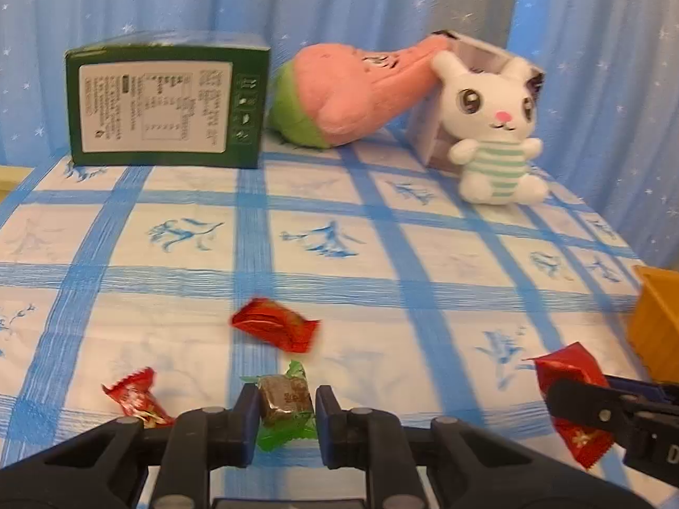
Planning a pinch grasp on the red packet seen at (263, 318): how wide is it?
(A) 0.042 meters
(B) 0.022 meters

(B)

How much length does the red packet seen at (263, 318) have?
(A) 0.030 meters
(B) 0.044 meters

(B)

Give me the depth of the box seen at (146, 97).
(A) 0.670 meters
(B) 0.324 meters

(B)

